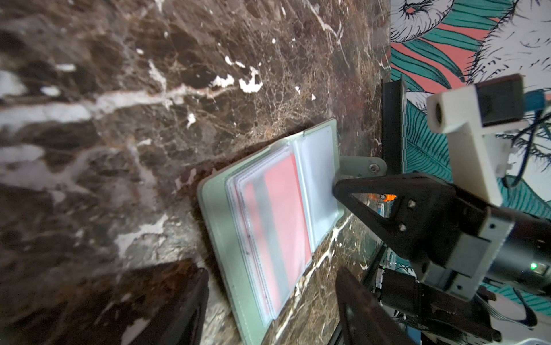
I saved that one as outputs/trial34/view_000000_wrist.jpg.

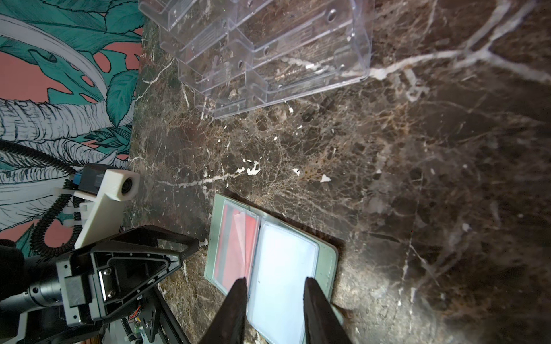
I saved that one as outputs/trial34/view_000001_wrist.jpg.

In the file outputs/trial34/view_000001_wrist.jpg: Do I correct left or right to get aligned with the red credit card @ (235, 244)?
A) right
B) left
B
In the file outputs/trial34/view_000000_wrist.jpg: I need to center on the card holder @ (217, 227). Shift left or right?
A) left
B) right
A
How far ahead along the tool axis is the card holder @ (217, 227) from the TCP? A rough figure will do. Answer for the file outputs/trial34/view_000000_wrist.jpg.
10 mm
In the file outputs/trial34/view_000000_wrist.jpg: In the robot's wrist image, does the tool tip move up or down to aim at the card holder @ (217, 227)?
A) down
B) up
B
